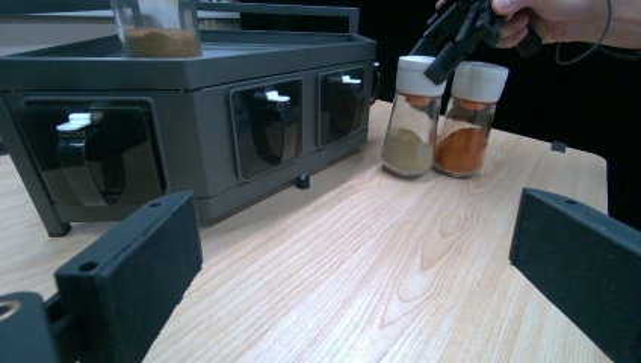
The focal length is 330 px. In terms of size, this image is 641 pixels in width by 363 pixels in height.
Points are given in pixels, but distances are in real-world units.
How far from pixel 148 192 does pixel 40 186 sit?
0.095m

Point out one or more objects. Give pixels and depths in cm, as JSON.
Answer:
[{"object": "dark grey angular rack", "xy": [229, 68], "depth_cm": 27.6}]

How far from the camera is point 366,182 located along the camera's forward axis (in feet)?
1.432

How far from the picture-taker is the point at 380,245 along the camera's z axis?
0.316 metres

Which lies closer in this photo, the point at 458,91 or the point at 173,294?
the point at 173,294

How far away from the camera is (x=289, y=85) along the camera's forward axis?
0.335 metres

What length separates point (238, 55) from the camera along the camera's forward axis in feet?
0.913

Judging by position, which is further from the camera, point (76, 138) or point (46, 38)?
point (46, 38)

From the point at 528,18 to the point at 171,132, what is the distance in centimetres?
43.6

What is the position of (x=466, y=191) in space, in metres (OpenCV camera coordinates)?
(0.189, 0.012, 0.427)

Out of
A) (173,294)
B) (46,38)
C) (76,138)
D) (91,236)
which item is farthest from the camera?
(46,38)

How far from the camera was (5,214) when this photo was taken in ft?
1.102

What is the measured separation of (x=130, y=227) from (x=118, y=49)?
1.418ft

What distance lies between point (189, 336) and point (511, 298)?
0.246 meters

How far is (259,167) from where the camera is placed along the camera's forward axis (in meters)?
0.338

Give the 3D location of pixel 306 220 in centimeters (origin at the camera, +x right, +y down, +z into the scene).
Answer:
(-1.6, 4.0, 34.8)

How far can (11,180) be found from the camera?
39.6 centimetres

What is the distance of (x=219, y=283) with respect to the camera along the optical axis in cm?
26.2
